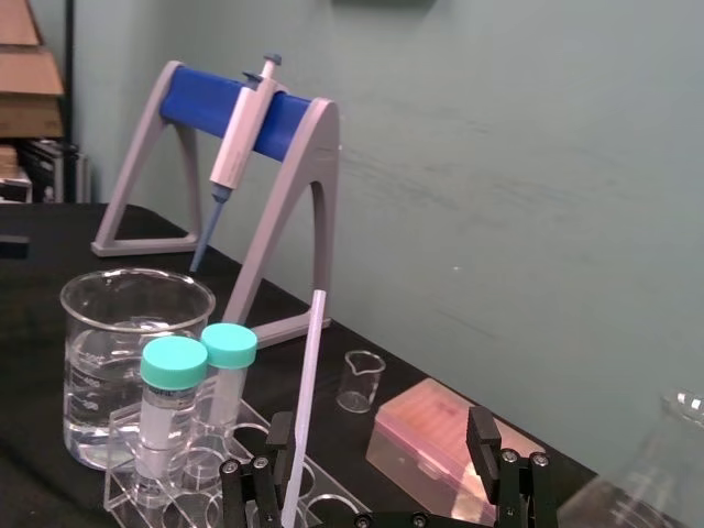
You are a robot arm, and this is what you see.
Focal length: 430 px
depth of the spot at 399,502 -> 0.334 metres
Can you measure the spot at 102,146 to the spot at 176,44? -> 0.565 metres
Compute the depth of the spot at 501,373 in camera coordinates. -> 0.735 metres
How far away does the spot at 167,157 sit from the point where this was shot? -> 1.296 metres
